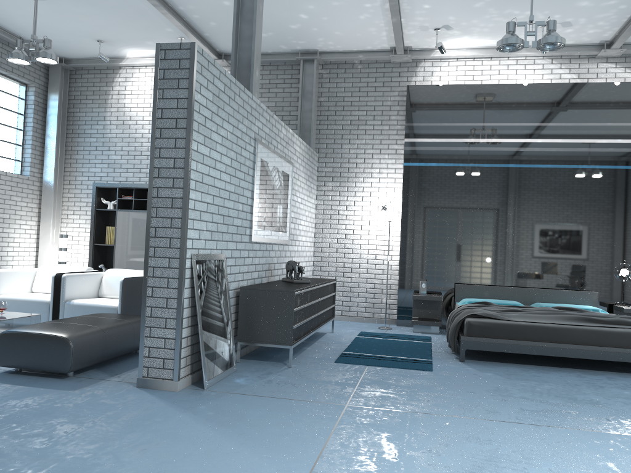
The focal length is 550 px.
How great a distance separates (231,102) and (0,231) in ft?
17.9

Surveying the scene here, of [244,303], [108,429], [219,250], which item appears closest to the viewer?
[108,429]

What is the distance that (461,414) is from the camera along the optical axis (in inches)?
143

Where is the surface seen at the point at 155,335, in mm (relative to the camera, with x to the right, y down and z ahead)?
(-1146, 713, 3915)

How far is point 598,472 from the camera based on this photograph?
2737 millimetres

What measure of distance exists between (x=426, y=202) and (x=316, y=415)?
4922 mm

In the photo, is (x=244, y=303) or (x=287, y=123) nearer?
(x=244, y=303)

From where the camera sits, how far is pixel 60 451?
2684 mm

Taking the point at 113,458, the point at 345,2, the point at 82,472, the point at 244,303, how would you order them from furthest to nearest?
the point at 345,2 > the point at 244,303 > the point at 113,458 > the point at 82,472

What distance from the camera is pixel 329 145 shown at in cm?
830

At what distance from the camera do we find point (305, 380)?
4377 millimetres

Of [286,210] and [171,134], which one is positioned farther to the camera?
[286,210]

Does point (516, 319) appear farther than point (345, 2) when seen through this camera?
No

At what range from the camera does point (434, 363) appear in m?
5.29

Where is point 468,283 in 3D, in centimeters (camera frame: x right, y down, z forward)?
(215, 66, 768)

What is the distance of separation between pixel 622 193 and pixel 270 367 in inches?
215

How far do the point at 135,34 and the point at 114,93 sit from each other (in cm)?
154

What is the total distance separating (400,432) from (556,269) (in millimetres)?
5136

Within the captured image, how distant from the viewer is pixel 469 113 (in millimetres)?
7754

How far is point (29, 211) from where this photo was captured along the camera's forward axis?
8800 millimetres

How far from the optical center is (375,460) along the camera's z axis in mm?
2762

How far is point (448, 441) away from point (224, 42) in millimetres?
6639

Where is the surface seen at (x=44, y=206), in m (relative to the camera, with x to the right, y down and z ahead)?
(-4.42, -0.50, 8.90)
